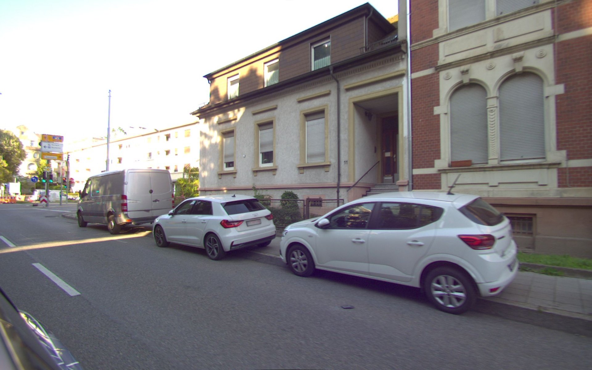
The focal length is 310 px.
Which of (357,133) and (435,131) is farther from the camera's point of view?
(357,133)

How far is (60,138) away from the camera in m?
31.3

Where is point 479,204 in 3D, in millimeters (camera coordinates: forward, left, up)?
(4122, -2520, -265)

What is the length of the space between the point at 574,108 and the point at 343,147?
6147mm

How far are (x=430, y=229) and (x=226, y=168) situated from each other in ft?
42.7

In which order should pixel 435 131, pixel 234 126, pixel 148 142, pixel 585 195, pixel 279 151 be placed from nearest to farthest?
pixel 585 195
pixel 435 131
pixel 279 151
pixel 234 126
pixel 148 142

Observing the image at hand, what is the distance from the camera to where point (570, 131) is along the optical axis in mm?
7070

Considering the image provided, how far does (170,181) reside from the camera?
1193 centimetres

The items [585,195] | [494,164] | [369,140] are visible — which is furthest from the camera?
[369,140]

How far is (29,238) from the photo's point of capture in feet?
31.8

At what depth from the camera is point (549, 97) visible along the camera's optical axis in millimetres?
7345

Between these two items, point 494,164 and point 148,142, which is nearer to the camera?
point 494,164

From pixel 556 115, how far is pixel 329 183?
257 inches

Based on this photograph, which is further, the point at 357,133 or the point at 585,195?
the point at 357,133

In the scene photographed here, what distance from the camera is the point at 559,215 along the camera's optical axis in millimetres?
7133

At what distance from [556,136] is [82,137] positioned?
92.4 metres

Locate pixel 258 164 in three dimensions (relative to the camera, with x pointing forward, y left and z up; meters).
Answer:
(14.22, 1.54, 0.89)

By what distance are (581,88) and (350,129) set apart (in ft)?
19.6

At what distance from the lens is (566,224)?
704 cm

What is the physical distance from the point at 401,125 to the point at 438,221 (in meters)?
6.16

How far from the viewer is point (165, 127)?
52.6 metres

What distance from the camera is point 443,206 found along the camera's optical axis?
420cm

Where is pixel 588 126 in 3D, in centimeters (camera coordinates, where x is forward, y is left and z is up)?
(686, -664, 124)
